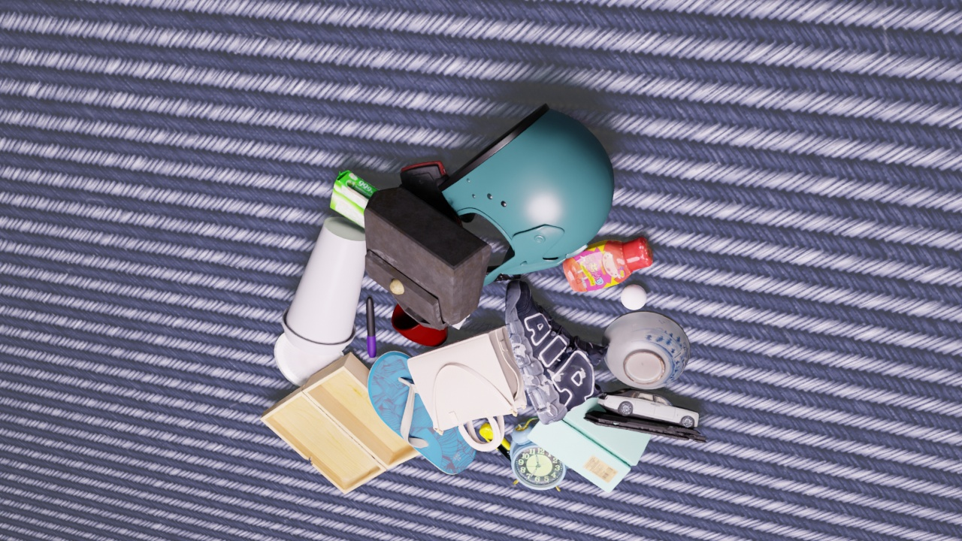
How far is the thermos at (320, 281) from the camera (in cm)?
118.6
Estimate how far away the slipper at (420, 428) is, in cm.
129.6
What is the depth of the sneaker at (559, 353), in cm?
113.7
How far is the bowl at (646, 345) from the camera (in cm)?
114.0
